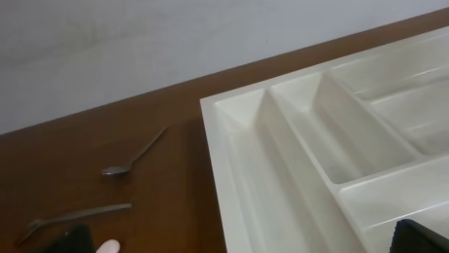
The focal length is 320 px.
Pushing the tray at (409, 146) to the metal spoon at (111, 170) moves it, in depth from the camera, farther
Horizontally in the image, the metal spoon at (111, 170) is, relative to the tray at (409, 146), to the left.
